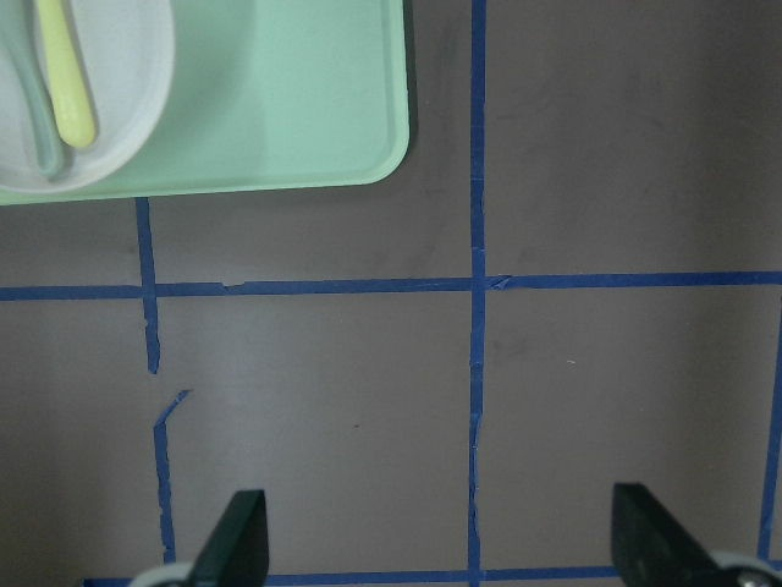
Per the end effector's camera, does it need to go up or down to point at the plate located at (x=126, y=37)? -> Up.
How far forward must the end effector still travel before its fingertips draw level with the plate located at (x=126, y=37)? I need it in inches. -> 9.8 inches.
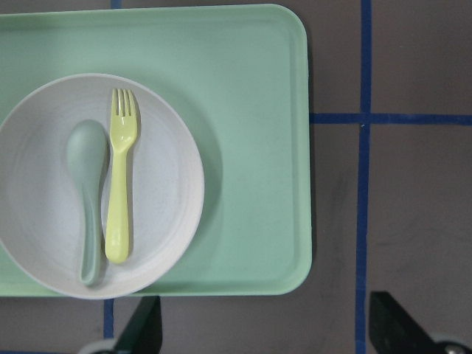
How far forward must the end effector still travel before its fingertips draw level with the plate located at (x=41, y=217)? I need it in inches. -> 6.7 inches.
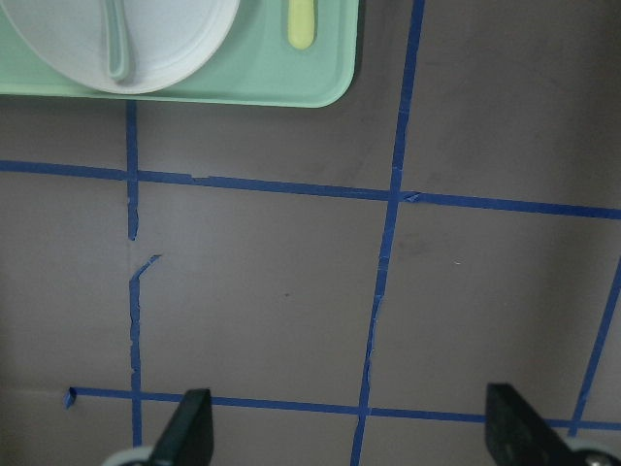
How far forward must the end effector still travel before its fingertips draw level with the plate located at (x=176, y=34)? I need it in inches. -> 9.6 inches.
